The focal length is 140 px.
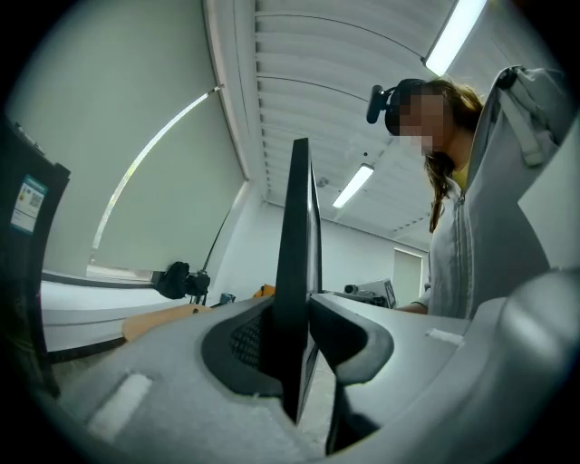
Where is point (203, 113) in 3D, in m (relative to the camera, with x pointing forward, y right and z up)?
(1.037, -0.941, 1.224)

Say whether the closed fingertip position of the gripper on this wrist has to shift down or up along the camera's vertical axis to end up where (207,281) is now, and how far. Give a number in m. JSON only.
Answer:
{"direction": "down", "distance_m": 0.717}

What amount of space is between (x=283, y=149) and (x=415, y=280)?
5.558 metres

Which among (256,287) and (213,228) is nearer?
(213,228)

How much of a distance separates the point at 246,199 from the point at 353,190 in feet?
6.532

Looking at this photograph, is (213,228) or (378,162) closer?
(378,162)

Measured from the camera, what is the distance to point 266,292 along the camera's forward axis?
2.945 meters

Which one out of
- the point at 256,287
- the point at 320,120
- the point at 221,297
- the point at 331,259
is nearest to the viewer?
the point at 320,120

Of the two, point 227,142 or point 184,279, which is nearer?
point 184,279

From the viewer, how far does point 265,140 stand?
6.793 feet

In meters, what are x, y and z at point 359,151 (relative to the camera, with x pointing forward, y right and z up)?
(1.789, 1.005, 1.169)

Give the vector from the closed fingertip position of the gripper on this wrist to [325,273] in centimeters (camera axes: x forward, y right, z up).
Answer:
(328.6, 84.9, -108.5)

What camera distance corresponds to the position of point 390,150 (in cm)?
148.5

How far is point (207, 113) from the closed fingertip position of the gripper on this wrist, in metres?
1.891

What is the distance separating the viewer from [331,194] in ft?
9.716

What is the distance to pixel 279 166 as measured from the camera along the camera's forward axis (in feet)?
8.548

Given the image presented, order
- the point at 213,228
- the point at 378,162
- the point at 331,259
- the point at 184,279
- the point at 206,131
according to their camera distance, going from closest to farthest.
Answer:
1. the point at 206,131
2. the point at 184,279
3. the point at 378,162
4. the point at 213,228
5. the point at 331,259

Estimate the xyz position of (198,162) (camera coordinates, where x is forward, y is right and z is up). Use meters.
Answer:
(1.307, -1.075, 0.767)

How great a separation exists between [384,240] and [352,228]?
121.0 cm

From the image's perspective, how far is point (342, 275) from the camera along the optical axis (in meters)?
3.419

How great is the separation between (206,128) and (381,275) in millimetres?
4979

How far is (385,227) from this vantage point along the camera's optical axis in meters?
3.566

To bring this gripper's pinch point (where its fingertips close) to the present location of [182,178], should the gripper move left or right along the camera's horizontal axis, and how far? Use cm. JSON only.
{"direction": "left", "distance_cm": 115.3}

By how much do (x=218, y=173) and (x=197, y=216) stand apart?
0.687 meters

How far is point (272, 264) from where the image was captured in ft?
10.918

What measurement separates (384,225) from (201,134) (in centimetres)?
436.0

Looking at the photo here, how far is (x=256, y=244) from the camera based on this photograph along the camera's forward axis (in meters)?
3.432
